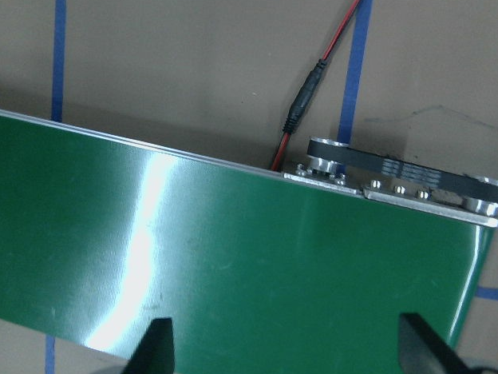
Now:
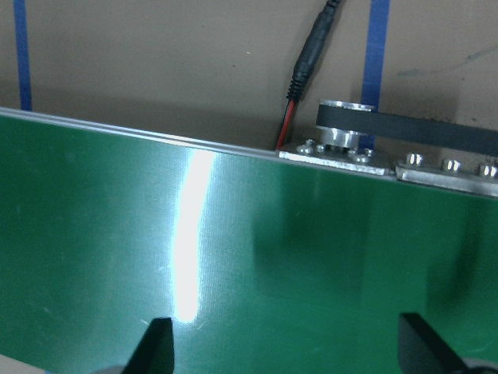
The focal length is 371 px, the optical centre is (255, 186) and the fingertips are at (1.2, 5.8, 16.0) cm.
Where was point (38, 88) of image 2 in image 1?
[70, 104]
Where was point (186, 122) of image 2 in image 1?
[199, 142]
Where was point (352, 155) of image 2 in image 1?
[332, 178]
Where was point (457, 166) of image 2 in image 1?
[404, 190]
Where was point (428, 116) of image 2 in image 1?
[385, 152]
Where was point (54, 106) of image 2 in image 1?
[82, 119]
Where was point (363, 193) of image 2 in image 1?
[339, 206]
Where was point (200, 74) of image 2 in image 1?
[214, 106]
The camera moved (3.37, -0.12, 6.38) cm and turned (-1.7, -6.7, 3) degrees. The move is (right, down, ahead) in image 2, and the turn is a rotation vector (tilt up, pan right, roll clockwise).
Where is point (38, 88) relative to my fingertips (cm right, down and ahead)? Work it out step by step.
Match in image 1: (70, 104)
Lens distortion: small
Corrected for the turn = (70, 104) rotated by (1.7, 6.7, -3) degrees = (116, 105)
Shift in x = 116 - 38 = 78 px
Pixels from centre = 116 - 255 = -139 px
Depth = (focal length · move right - pixels from centre · move ahead) / shift = (371 · 3.37 - (-139) · 6.38) / 78 = (1250.27 - (-886.82)) / 78 = 2137.09 / 78 = 27.4 cm
Right of the camera = (x - centre x) · depth / focal length = (38 - 255) · 27.4 / 371 = -16.0 cm
Down from the camera = (y - centre y) · depth / focal length = (88 - 186) · 27.4 / 371 = -7.2 cm
From the fingertips = (right, down, depth) - fingertips = (-16.0, -7.2, 27.4) - (1.2, 5.8, 16.0) = (-17.2, -13.0, 11.4) cm
If I closed now, would that point be between the fingertips? no
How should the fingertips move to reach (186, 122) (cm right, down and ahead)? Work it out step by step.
Match in image 1: (199, 142)
Lens distortion: small
Corrected for the turn = (199, 142) rotated by (1.7, 6.7, -3) degrees = (240, 133)
Shift in x = 240 - 186 = 54 px
Pixels from centre = 240 - 255 = -15 px
Depth = (focal length · move right - pixels from centre · move ahead) / shift = (371 · 3.37 - (-15) · 6.38) / 54 = (1250.27 - (-95.7)) / 54 = 1345.97 / 54 = 24.9 cm
Right of the camera = (x - centre x) · depth / focal length = (186 - 255) · 24.9 / 371 = -4.6 cm
Down from the camera = (y - centre y) · depth / focal length = (122 - 186) · 24.9 / 371 = -4.3 cm
From the fingertips = (right, down, depth) - fingertips = (-4.6, -4.3, 24.9) - (1.2, 5.8, 16.0) = (-5.8, -10.1, 8.9) cm
If I closed now, would that point be between the fingertips? no
